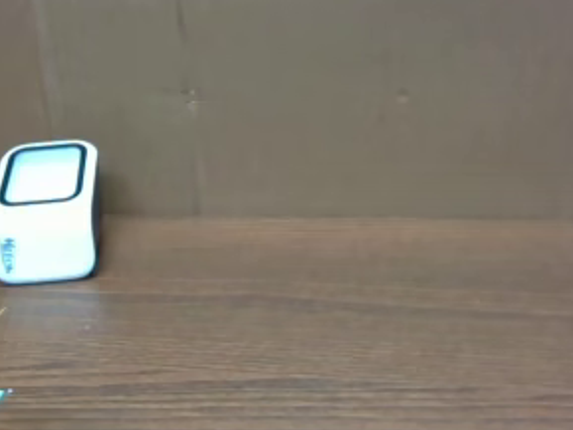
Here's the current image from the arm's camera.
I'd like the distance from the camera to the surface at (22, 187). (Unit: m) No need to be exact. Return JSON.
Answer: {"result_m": 0.54}
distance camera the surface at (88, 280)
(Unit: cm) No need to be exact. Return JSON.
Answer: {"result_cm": 53}
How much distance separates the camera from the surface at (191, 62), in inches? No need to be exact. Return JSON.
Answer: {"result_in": 24}
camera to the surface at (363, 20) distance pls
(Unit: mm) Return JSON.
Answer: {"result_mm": 569}
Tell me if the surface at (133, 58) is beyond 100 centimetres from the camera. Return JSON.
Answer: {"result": false}
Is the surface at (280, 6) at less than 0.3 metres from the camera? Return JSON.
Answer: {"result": false}
